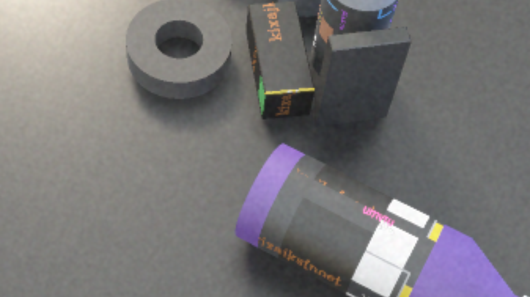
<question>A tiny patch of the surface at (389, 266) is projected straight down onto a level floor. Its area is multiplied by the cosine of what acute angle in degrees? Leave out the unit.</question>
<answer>36</answer>
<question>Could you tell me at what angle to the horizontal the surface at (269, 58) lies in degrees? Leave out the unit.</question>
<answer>0</answer>
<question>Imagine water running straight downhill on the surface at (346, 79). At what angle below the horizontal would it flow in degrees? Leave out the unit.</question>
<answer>90</answer>
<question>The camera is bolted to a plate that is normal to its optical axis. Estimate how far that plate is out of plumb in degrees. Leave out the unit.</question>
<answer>59</answer>
